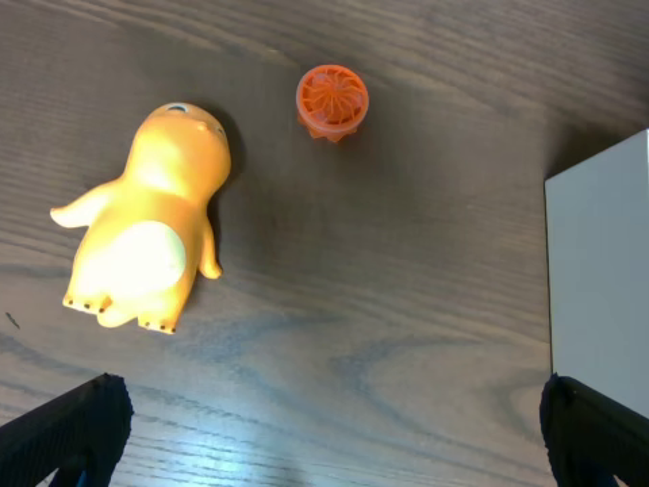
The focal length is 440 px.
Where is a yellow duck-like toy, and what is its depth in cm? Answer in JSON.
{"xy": [148, 244], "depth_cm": 23.9}
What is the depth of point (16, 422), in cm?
7.1
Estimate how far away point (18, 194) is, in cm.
29.7
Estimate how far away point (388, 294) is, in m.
0.317
